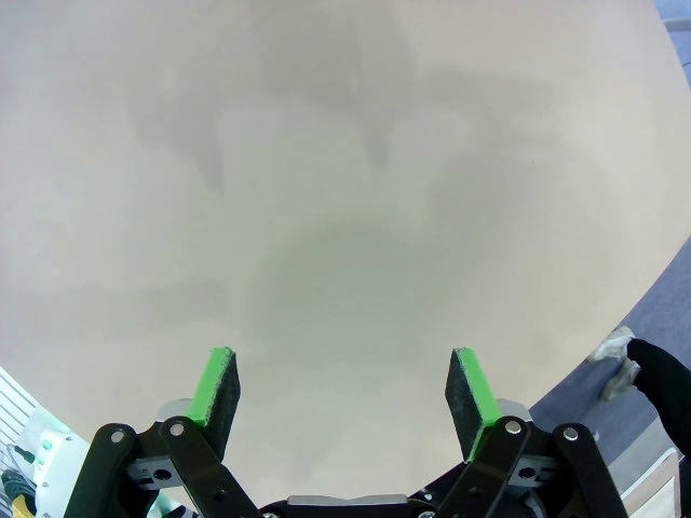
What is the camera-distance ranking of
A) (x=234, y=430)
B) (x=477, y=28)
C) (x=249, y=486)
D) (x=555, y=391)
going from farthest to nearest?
(x=555, y=391), (x=249, y=486), (x=234, y=430), (x=477, y=28)

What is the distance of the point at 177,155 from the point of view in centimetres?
19.5

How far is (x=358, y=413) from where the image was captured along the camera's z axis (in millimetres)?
276

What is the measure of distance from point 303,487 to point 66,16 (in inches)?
15.33

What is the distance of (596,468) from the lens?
0.069m

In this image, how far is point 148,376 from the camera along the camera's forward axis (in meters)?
0.238

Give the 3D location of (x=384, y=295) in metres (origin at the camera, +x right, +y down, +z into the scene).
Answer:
(0.024, 0.018, 0.244)

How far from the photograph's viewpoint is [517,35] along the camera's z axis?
19.8 cm

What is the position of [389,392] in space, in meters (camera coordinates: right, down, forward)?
(0.031, 0.091, 0.273)

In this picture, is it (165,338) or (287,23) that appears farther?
(165,338)

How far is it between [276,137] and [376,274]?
100 mm

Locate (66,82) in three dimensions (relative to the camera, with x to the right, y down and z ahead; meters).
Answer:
(-0.162, -0.107, 0.166)

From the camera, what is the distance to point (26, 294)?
20.3 cm

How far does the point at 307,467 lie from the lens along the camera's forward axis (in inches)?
11.40

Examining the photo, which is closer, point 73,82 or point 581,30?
point 73,82

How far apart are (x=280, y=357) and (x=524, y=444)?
190mm

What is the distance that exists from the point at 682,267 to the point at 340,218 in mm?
2158

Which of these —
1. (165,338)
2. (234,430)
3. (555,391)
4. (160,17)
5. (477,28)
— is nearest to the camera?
(160,17)

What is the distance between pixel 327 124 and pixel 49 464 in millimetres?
489

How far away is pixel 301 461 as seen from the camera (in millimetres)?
286

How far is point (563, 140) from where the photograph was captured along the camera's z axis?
0.744 feet

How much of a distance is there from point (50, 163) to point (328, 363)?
22.2cm

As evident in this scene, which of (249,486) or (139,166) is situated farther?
(249,486)
